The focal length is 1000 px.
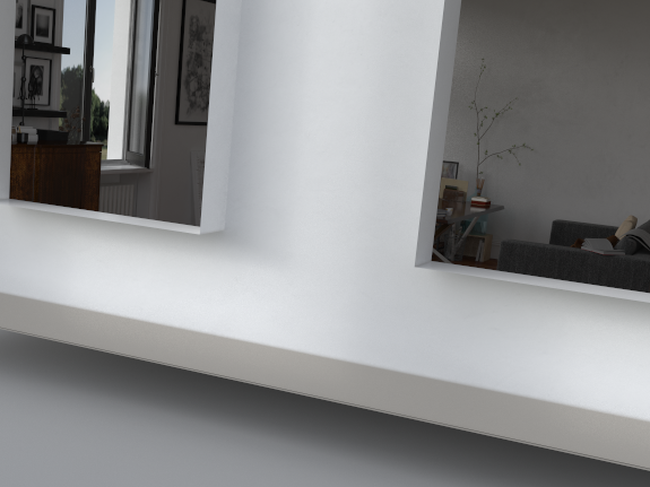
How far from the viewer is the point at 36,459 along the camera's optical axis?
17.8 ft

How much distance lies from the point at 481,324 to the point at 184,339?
185 cm

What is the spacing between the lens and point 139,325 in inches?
247

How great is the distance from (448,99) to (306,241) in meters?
1.13

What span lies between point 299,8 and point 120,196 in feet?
15.1

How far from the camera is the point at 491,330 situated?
5.40 meters

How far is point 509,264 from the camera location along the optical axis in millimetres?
8724

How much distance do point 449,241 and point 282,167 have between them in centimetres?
639

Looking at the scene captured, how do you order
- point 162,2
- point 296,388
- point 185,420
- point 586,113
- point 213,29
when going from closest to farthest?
point 296,388 → point 185,420 → point 162,2 → point 213,29 → point 586,113

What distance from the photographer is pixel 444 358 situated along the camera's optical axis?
5.52 m

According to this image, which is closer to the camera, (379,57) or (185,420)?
(379,57)

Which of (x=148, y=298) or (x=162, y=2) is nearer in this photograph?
(x=148, y=298)

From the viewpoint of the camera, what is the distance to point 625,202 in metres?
11.7

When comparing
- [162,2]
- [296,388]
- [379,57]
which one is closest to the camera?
[379,57]

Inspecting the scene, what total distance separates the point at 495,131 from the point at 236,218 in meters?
6.91

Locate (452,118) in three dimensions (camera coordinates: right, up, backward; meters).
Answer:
(1.54, 1.52, -12.42)

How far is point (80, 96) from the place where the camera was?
927 centimetres

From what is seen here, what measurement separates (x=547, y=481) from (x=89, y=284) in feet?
10.1

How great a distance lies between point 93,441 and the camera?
19.1 ft

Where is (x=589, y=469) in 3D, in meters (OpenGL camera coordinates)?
(1.62, -1.39, -6.23)

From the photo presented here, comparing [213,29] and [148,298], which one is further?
[213,29]

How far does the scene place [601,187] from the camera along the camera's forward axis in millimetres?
11830

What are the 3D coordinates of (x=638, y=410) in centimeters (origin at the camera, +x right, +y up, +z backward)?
(158, -85, -515)
